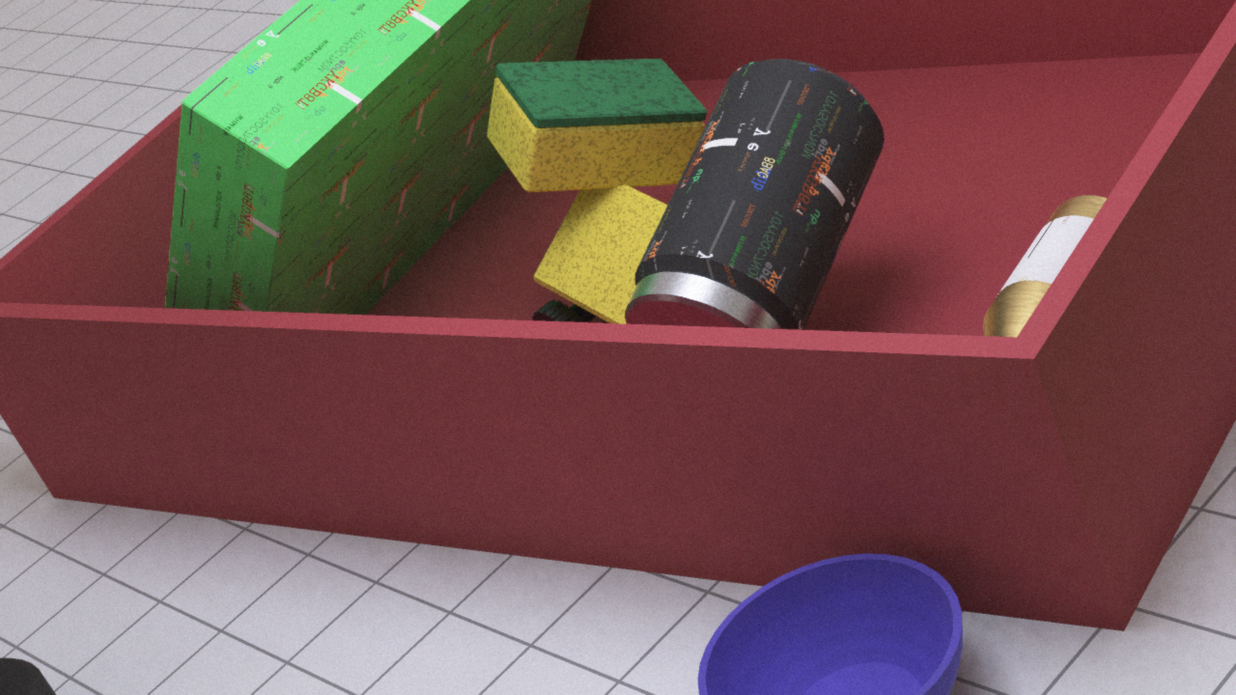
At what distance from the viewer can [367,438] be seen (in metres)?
0.923

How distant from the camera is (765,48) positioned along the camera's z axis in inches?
47.11

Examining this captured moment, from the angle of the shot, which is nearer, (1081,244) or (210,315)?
(1081,244)

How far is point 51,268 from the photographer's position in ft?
3.603

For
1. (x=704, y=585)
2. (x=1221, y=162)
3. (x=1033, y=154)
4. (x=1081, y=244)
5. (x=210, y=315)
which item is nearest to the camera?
(x=1081, y=244)

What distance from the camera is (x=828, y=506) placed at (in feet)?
2.582

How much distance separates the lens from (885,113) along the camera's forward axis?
3.673 ft

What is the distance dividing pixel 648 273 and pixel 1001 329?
146mm

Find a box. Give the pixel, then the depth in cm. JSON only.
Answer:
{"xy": [345, 148], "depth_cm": 97.9}

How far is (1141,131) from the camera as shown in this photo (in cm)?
100.9

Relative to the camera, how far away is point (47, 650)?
99.7 cm

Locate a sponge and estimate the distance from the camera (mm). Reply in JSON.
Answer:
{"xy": [594, 124], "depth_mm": 968}

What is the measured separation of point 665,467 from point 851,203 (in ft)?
0.517

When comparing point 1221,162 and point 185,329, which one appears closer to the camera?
point 1221,162

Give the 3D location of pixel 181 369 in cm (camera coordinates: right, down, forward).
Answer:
(-19.7, 1.0, 96.8)

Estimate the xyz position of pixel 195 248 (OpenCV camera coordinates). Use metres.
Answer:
(-0.199, -0.047, 1.007)

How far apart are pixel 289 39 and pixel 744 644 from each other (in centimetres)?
37.5

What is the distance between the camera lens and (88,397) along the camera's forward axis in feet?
3.378

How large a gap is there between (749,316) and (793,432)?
3.92 inches
